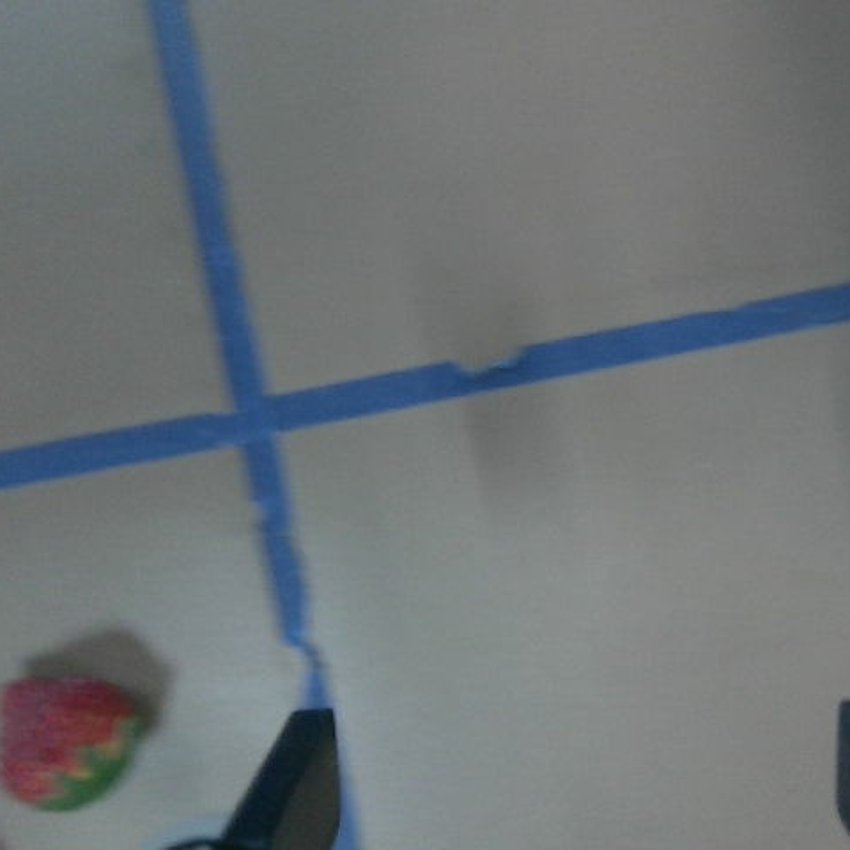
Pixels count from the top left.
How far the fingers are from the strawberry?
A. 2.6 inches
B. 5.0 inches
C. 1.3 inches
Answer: B. 5.0 inches
